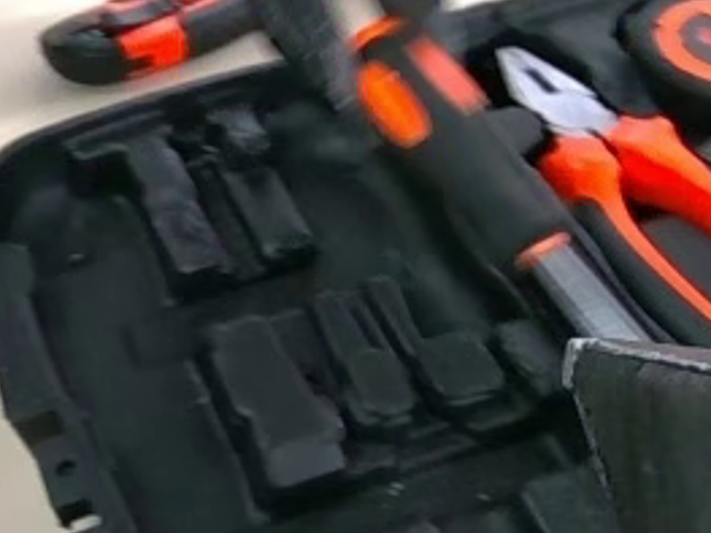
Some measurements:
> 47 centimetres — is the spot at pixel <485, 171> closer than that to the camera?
yes
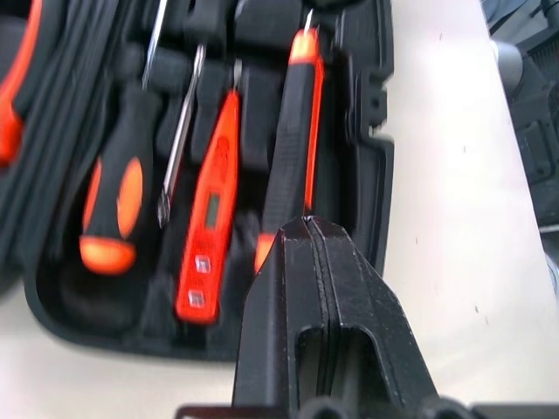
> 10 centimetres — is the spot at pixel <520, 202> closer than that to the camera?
no
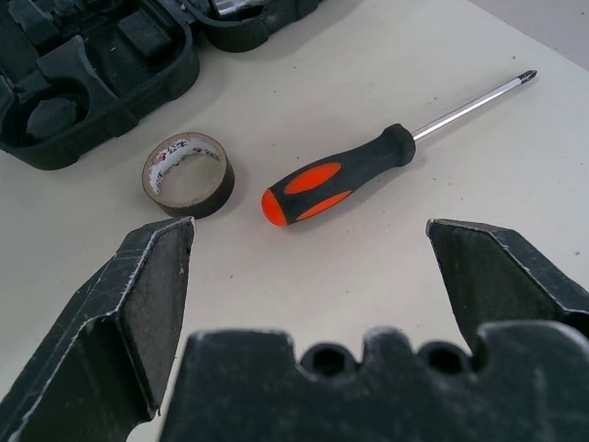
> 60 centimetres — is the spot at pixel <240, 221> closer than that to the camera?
yes
